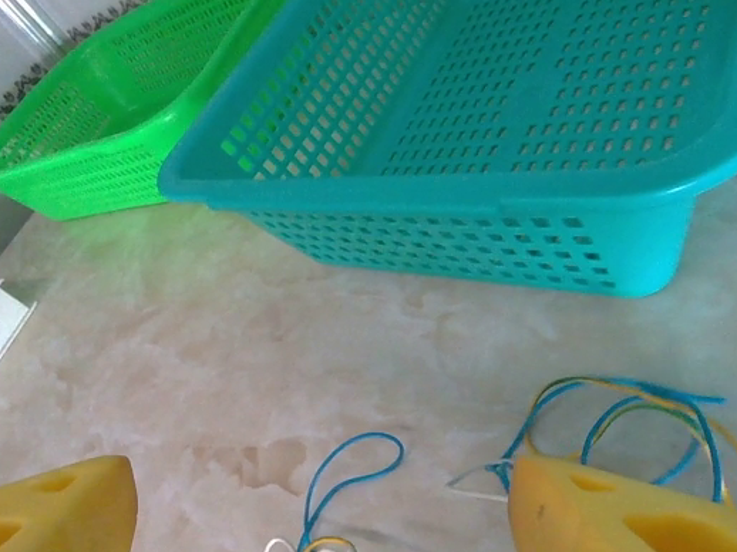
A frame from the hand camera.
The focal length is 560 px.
Viewed in portrait after a clockwise quarter-turn, does the green basket near (81, 150) lie toward the bottom or top?
=> top
To fix the centring error on the green basket near (81, 150), should the camera be rotated right or left?
=> left
